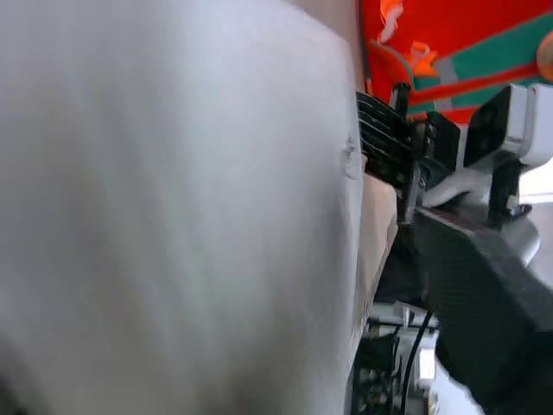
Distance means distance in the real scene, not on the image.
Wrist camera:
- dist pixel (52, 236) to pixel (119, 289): 2.2 centimetres
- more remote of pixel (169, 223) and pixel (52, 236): pixel (169, 223)
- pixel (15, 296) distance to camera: 7.3 centimetres
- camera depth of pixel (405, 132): 23.4 centimetres
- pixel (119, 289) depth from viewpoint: 9.0 centimetres
